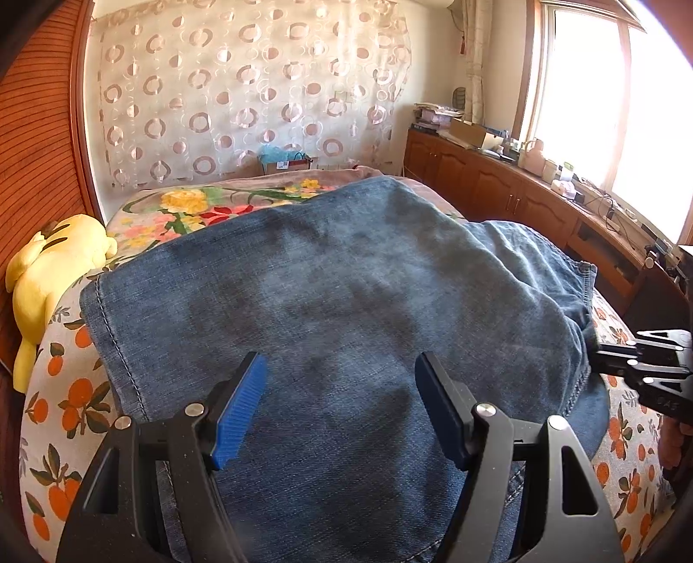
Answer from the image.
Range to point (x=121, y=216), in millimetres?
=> approx. 731 mm
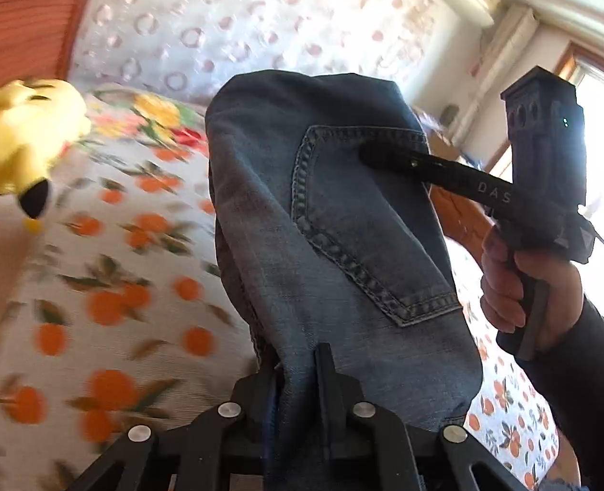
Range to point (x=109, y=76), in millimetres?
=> approx. 1393 mm
